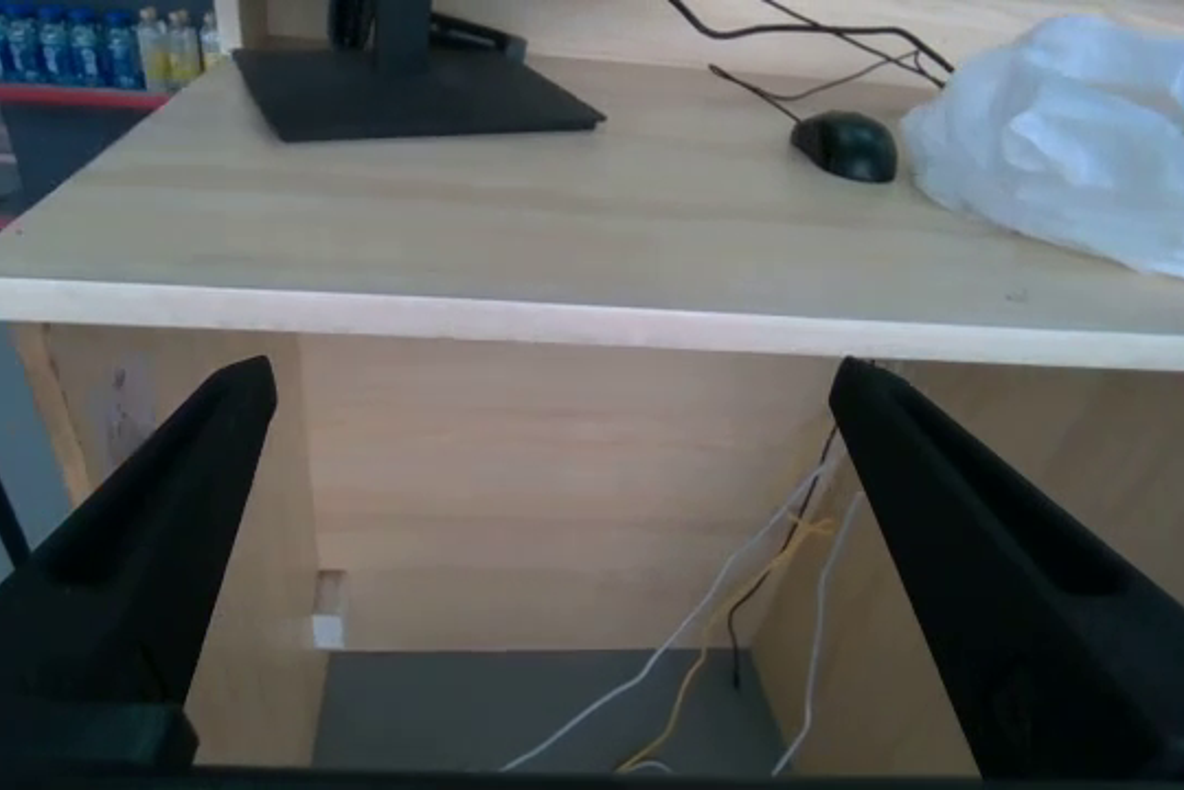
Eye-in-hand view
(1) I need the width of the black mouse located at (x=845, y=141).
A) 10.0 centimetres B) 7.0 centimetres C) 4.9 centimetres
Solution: B)
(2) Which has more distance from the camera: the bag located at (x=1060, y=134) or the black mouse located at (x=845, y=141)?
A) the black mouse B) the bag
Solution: A)
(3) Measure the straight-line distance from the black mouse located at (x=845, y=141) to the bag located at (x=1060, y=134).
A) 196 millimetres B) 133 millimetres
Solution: B)
